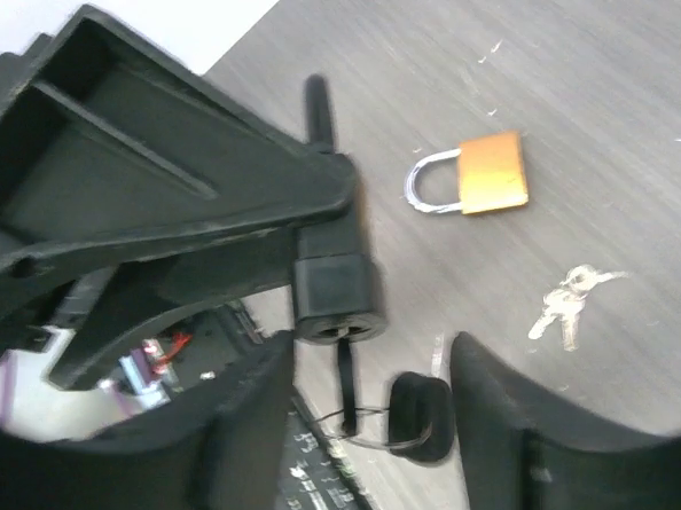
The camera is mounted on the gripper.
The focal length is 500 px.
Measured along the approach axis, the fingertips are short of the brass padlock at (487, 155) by 25.9 centimeters.
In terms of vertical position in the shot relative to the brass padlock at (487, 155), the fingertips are further down.
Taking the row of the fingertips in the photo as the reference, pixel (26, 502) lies below it.
